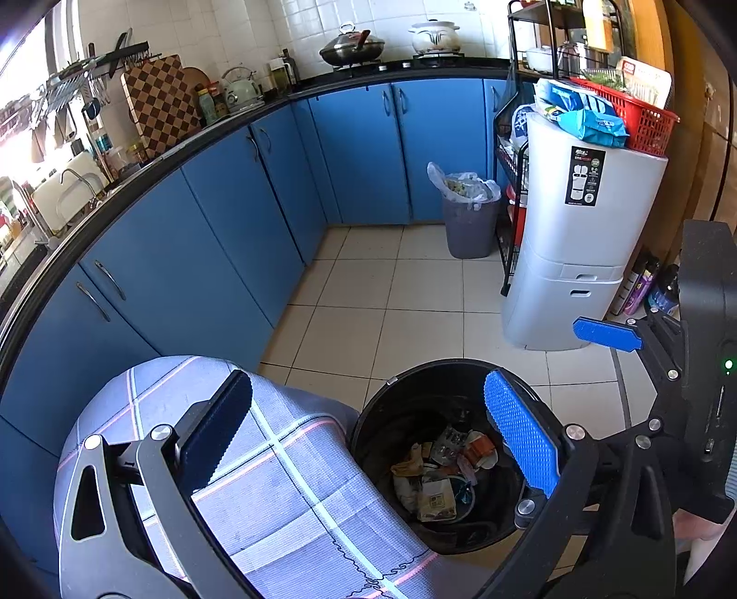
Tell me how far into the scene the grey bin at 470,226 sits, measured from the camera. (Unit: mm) Estimated at 1048 millimeters.
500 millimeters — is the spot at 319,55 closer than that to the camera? No.
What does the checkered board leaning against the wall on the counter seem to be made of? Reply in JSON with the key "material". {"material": "wood"}
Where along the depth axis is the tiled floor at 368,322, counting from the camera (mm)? Estimated at 1052 millimeters.
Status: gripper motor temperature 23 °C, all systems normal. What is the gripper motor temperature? 23 °C
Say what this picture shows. It shows a kitchen seen from behind a black gripper, with an open container of rubbish and plaid fabric in the foreground.
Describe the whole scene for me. This is a kitchen with a row of blue cupboards under a dark countertop, with pots on the stove at the far end and utensils hanging on the left. A tall white unit with a basket and packets on top stands on the right, next to a black rack. In the foreground, a black container with rubbish in it sits beside plaid fabric, between the two jaws of a gripper.
